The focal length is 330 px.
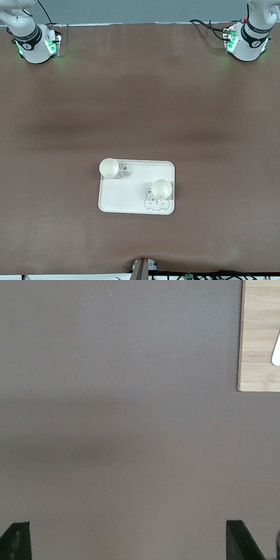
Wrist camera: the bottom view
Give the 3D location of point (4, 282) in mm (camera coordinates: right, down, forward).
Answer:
(-241, -246, 585)

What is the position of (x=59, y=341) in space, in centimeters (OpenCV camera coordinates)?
(-14.7, -14.5, 60.6)

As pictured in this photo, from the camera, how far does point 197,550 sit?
0.691 meters

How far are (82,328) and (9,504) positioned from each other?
1.230 feet

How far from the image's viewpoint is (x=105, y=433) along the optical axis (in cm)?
64.0

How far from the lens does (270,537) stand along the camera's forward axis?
2.245ft

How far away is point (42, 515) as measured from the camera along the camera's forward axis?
675 mm

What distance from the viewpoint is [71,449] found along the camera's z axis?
647 millimetres

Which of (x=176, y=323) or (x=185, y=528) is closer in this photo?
(x=176, y=323)

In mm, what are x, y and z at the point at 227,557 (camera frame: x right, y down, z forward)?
(38, 60, 145)

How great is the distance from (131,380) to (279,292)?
1.027 ft

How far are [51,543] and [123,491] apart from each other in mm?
184

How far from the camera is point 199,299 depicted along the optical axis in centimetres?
58.9

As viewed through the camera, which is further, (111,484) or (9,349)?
(111,484)

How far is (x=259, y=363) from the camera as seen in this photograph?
0.602 m

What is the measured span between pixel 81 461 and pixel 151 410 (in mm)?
168

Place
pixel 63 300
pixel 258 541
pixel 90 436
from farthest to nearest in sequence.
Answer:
pixel 258 541 → pixel 90 436 → pixel 63 300

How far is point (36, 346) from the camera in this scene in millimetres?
607

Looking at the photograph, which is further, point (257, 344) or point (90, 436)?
point (90, 436)

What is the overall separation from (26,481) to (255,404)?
470 mm

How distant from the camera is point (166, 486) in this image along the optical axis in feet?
2.172

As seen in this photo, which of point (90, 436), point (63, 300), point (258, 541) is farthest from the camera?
point (258, 541)

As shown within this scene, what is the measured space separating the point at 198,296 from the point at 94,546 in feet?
1.740
